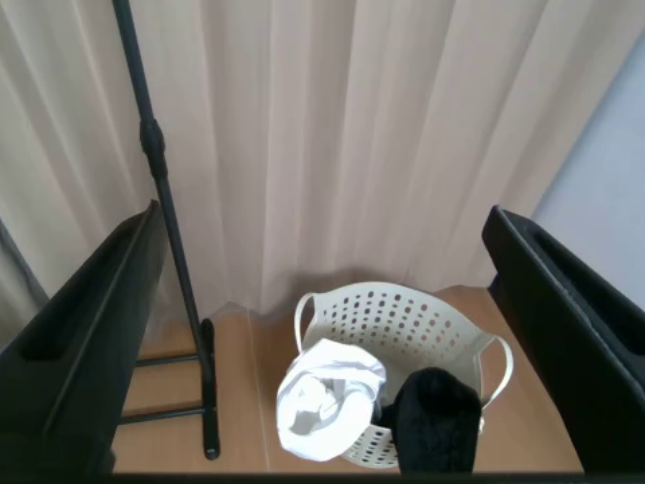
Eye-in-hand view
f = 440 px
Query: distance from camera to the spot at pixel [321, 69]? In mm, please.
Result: It's 851 mm away.
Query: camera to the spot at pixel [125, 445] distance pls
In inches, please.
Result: It's 43 in away.
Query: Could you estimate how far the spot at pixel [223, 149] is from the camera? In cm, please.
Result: Maybe 98 cm.
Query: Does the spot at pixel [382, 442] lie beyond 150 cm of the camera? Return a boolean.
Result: False
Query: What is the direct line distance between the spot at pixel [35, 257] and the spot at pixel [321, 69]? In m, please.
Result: Best guess: 0.78 m.
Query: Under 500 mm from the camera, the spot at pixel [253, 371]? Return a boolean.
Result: False
